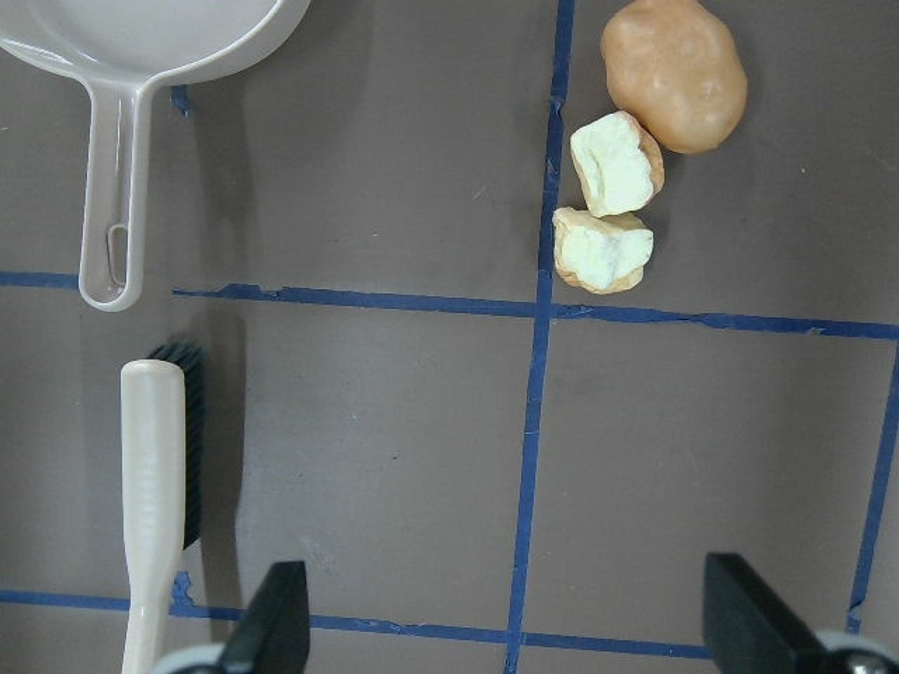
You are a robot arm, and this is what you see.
Question: To get the tool pointing straight at the brush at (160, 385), which way do I go and by how much?
Options: 0.191 m left / 0.001 m up | 0.191 m right / 0.001 m up
Answer: 0.191 m left / 0.001 m up

Question: From the tips of the fingers, how far forward along the approach axis is the brush?
Options: 1.088 m | 0.113 m | 0.511 m | 0.240 m
Answer: 0.240 m

